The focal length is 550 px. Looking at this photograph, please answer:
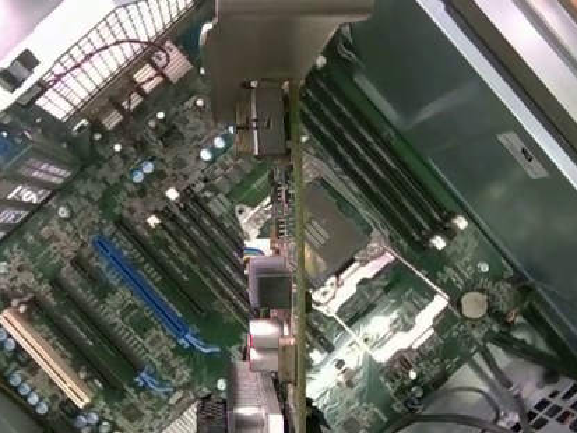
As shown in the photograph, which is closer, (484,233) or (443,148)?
(443,148)

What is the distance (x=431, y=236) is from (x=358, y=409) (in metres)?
0.133

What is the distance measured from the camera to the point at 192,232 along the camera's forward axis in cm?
37.9

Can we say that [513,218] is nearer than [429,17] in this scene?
No

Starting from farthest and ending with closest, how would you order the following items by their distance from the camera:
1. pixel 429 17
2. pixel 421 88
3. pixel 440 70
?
pixel 421 88
pixel 440 70
pixel 429 17

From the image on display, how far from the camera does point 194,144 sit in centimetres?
38.4

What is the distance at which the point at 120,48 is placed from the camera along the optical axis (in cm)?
30.8

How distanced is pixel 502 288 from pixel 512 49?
0.206 m

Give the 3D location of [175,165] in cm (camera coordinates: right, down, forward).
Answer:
(-7.9, -3.5, 38.1)

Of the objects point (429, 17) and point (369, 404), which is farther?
point (369, 404)

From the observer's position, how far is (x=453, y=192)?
15.73 inches

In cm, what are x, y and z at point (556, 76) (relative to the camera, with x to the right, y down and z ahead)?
(20.1, -10.5, 44.2)

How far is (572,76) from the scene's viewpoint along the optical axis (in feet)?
1.457

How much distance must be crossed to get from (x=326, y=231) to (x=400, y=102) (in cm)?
9.8

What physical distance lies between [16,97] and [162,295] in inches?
7.32

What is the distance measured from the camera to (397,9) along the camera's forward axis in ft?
0.898

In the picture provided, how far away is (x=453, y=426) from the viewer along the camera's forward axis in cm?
40.4

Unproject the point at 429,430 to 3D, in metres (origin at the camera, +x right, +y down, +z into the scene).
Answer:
(0.103, 0.158, 0.406)

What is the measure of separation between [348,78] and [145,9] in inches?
6.22

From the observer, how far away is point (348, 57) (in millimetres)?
381

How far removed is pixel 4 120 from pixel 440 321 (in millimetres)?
310

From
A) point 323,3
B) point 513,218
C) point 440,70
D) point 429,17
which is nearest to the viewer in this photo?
point 323,3

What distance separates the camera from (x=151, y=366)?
37.5 cm
